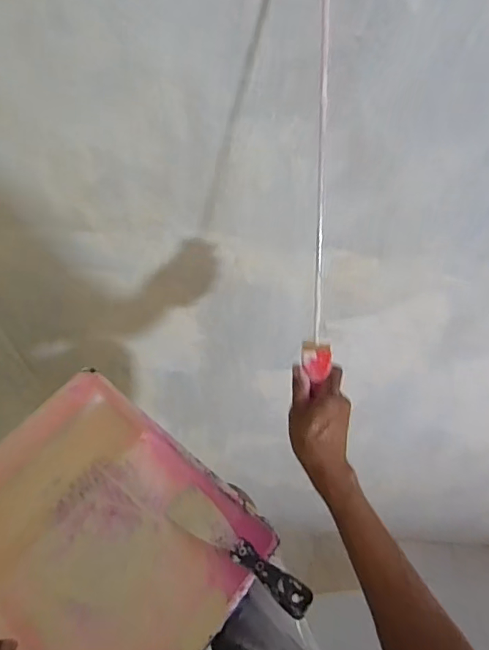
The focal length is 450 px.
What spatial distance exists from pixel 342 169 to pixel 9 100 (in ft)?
1.342

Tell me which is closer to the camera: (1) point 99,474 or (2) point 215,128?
(2) point 215,128

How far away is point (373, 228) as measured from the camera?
0.644 metres

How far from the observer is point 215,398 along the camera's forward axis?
1081 mm

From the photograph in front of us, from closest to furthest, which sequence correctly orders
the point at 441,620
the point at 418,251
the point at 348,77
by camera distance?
1. the point at 441,620
2. the point at 348,77
3. the point at 418,251

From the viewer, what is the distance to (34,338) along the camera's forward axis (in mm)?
932

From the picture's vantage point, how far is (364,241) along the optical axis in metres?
0.663

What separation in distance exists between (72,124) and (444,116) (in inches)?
17.22

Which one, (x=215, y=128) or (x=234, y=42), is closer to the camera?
(x=234, y=42)

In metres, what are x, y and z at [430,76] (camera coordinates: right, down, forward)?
(0.192, -0.258, 0.463)

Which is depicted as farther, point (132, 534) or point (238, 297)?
point (238, 297)

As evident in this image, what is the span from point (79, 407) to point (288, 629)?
0.388 meters

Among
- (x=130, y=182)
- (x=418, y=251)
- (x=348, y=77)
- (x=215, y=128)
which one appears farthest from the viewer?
(x=418, y=251)

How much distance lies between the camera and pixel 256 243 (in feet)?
2.205

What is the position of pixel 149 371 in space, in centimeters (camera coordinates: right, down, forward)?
(-21.2, 10.2, 100.7)

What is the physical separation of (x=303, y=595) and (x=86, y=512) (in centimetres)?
28.8

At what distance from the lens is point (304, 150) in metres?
0.537

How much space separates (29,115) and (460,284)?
66.2 cm

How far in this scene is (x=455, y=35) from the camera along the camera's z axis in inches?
16.83

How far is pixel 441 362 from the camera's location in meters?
0.931

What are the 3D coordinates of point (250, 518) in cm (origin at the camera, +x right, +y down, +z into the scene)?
(0.7, 22.4, 54.2)

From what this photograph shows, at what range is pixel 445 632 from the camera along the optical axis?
1.316 ft

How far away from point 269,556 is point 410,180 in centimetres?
48.1
